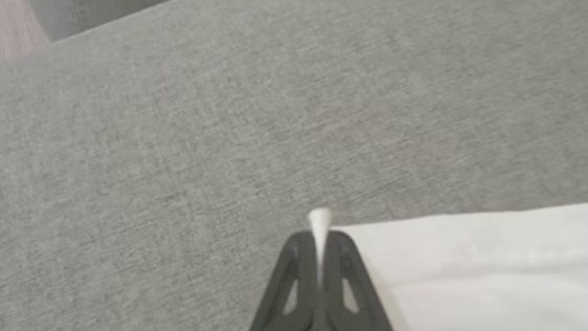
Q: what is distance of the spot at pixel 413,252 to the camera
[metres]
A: 0.134 metres
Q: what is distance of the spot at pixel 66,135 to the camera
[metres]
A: 0.168 metres
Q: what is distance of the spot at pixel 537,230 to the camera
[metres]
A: 0.133 metres
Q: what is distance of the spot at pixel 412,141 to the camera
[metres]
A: 0.152 metres
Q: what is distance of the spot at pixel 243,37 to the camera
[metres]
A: 0.184 metres
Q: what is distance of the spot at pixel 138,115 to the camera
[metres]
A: 0.169 metres
